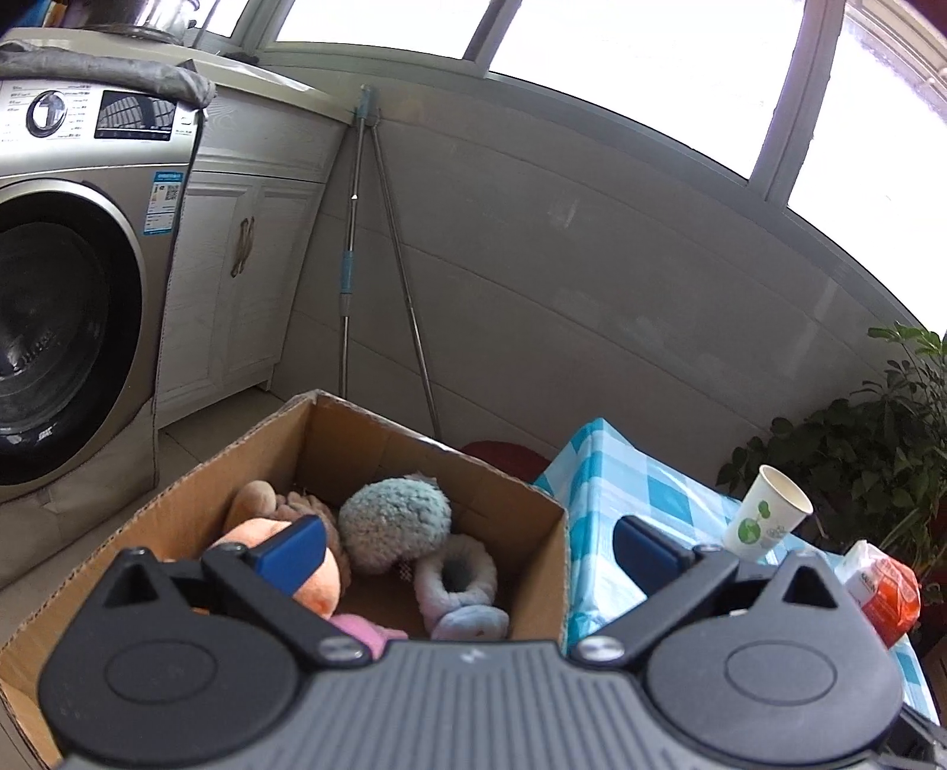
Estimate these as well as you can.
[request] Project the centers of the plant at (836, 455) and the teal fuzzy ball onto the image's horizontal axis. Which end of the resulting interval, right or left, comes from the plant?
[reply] right
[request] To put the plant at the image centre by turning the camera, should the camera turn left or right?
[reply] right
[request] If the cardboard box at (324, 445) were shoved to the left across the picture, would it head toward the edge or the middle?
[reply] the edge
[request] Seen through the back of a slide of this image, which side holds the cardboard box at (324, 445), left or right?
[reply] right
